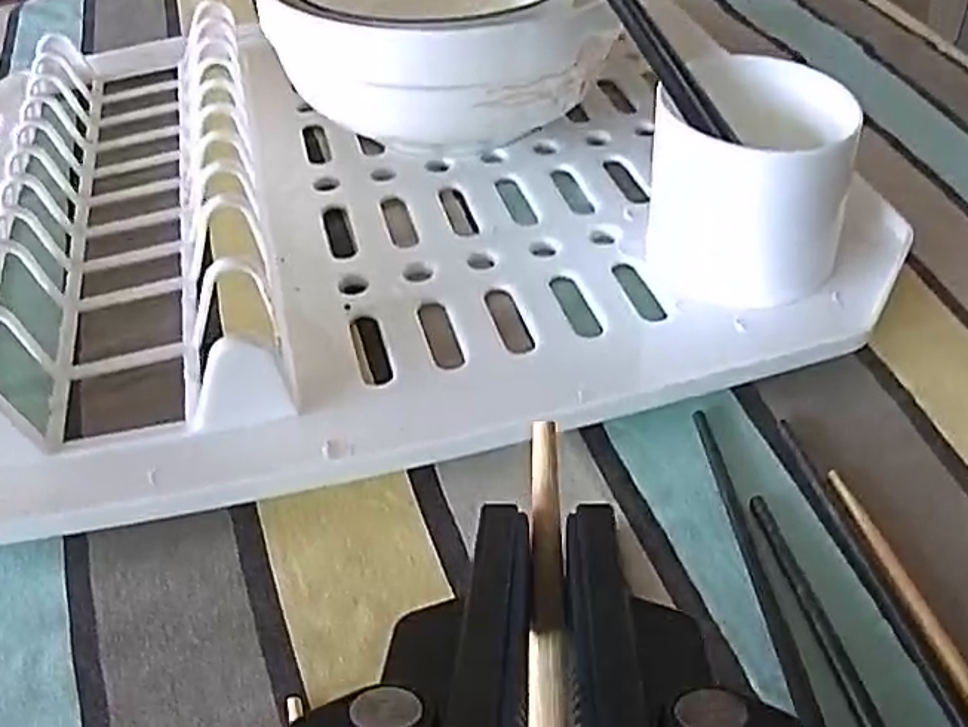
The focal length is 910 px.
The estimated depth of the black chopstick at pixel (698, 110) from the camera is 29cm.
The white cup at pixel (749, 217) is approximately 6cm in width.
